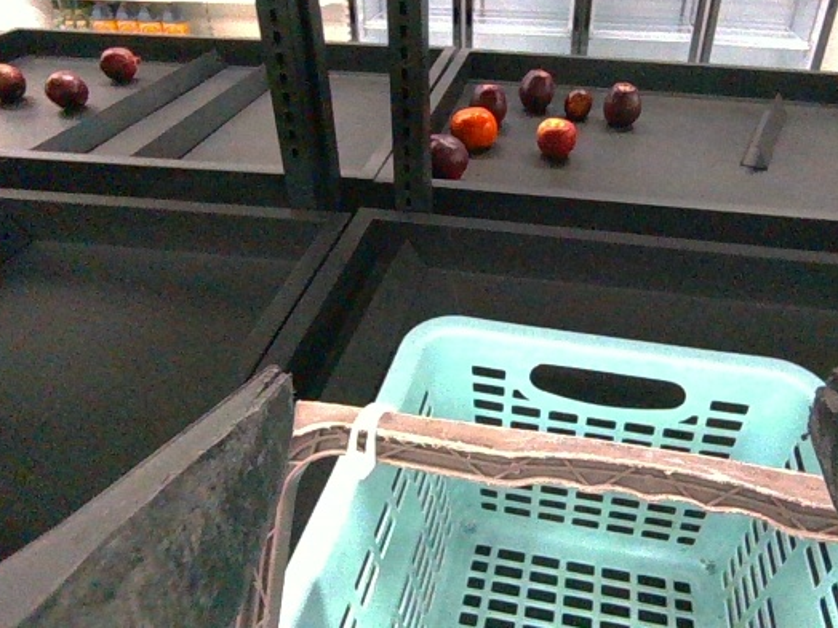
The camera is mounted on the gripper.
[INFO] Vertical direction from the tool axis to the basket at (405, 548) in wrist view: Down
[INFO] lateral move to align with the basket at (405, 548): Left by 0.063 meters
